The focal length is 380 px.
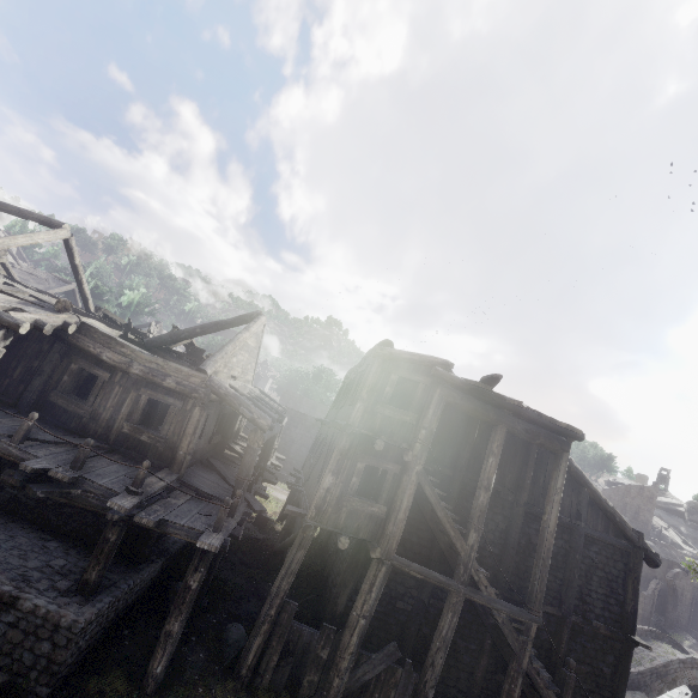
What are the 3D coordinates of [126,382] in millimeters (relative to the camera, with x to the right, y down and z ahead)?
(-6894, 1064, 11980)

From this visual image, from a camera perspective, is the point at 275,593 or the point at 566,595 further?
the point at 566,595

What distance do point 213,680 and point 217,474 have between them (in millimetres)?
5781

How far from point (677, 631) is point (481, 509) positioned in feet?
184

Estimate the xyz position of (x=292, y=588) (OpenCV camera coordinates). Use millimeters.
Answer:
(-2052, 8823, 14202)

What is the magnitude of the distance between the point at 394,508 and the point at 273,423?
5562mm

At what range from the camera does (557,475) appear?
11.9 m

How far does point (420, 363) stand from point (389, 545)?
5.33 metres

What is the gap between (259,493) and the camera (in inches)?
556

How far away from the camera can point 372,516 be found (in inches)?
437

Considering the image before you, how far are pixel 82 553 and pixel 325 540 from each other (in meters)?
9.65

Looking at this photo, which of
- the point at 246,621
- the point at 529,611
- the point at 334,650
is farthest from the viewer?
the point at 246,621

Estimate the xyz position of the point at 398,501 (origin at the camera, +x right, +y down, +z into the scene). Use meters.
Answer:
(1.43, 4.40, 11.08)

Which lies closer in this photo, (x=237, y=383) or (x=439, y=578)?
(x=439, y=578)

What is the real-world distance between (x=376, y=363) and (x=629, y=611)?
1258cm

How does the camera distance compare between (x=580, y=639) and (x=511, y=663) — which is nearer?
(x=511, y=663)

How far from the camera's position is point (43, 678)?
25.3ft

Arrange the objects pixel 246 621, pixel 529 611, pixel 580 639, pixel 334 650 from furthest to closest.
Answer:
pixel 580 639 > pixel 246 621 > pixel 529 611 > pixel 334 650

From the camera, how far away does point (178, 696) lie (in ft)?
29.2

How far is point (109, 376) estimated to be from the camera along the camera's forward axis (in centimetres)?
1190

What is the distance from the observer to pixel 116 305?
49.7m

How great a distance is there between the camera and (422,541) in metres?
13.1

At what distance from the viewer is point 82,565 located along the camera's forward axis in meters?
10.0
